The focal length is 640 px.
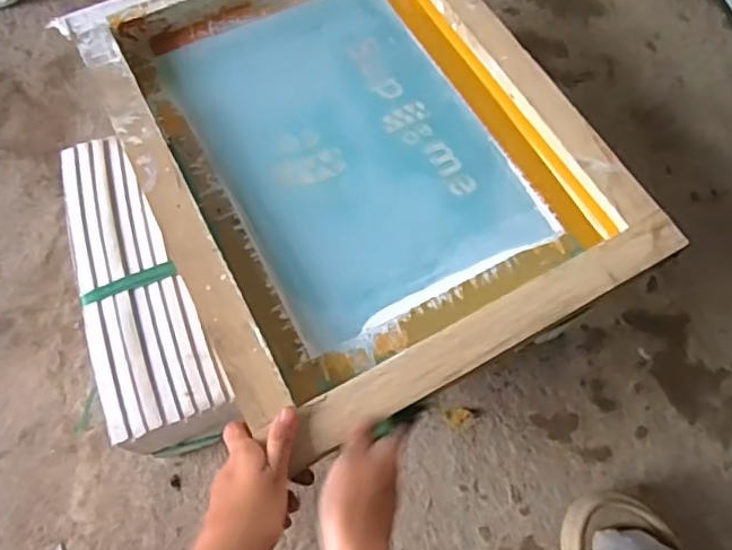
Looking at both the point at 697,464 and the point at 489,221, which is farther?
the point at 697,464

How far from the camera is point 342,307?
529mm

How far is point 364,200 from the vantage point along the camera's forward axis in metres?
0.563

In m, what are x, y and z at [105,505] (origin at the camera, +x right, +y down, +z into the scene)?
(-0.235, 0.206, 0.591)

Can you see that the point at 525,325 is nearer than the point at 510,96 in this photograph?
Yes

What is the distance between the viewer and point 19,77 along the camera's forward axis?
0.767 metres

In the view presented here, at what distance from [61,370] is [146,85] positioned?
29.7cm

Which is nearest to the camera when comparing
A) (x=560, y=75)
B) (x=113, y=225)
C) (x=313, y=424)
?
(x=313, y=424)

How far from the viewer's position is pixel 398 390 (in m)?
0.470

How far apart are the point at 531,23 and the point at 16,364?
72.2 cm

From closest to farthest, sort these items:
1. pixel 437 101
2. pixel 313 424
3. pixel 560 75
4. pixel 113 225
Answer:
1. pixel 313 424
2. pixel 113 225
3. pixel 437 101
4. pixel 560 75

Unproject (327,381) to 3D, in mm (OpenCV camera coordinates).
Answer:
(-31, 81, 504)

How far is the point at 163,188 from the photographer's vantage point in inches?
20.45

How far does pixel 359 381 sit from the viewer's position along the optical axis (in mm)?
470

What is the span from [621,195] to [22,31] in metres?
0.758

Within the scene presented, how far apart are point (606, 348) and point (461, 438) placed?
0.572 feet

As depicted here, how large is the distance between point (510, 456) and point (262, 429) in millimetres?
275

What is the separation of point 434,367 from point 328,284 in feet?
0.387

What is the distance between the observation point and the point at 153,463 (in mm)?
602

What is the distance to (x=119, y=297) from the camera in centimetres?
52.1

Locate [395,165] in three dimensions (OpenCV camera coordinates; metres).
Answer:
(0.027, -0.102, 0.577)

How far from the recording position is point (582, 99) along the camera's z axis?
77.8cm

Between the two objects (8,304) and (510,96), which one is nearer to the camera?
(510,96)
